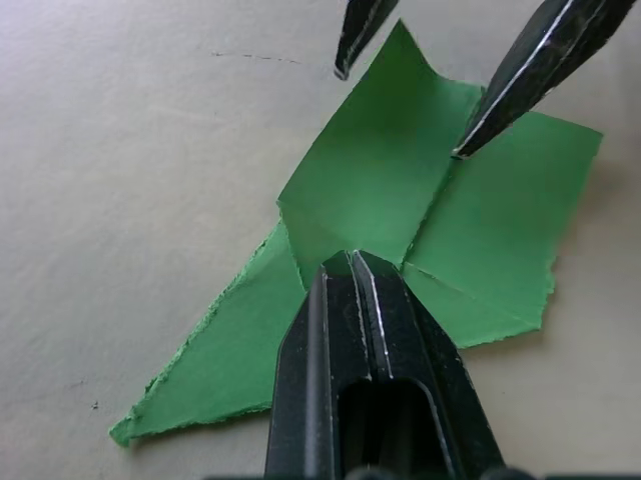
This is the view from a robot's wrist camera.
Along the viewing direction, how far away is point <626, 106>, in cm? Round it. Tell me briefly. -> Seen from the camera, point <626, 106> lies at a depth of 15 cm.
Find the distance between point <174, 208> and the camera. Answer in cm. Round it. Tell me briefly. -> Along the camera's viewing axis, point <174, 208> is 11 cm out.
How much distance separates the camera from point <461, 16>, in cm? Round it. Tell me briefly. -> The z-distance from the camera to point <461, 16> is 17 cm.
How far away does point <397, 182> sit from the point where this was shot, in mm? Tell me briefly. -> From where the picture was taken, point <397, 182> is about 121 mm away.
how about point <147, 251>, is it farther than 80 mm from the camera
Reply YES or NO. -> YES
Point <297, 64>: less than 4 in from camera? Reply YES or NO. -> NO
